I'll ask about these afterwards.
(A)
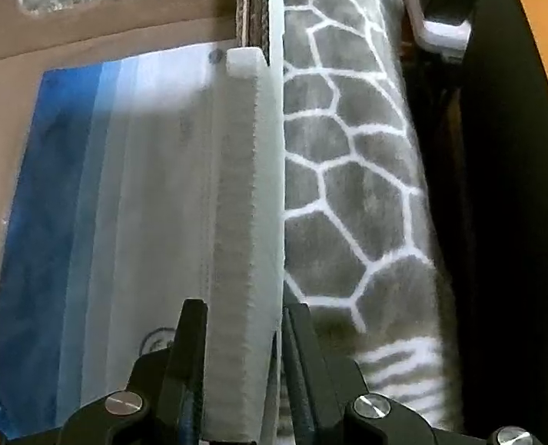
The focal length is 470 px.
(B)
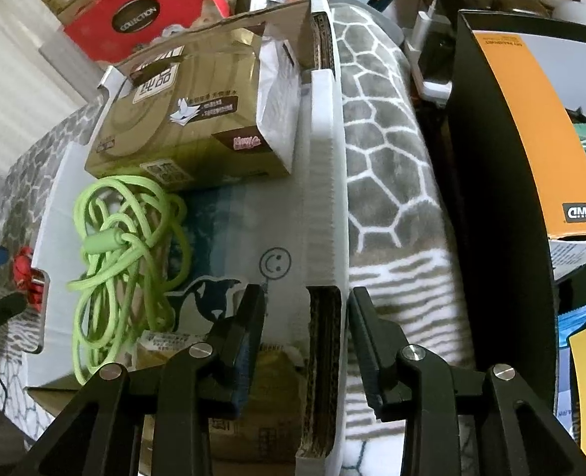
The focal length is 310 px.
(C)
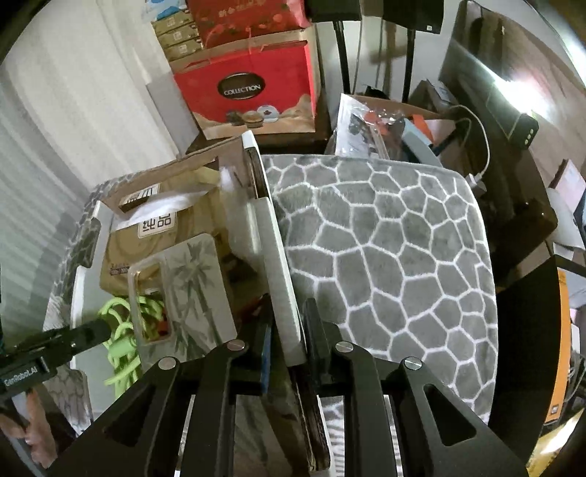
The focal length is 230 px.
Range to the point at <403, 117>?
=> 46.8 cm.
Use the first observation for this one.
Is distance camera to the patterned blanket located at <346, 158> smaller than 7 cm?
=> Nope.
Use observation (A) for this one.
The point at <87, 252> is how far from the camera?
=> 16.2 cm.
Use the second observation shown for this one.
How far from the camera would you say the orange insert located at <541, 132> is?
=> 9.6 cm.
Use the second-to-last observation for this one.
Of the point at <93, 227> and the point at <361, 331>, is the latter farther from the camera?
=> Nope.
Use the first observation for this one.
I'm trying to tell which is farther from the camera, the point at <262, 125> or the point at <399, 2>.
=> The point at <399, 2>.
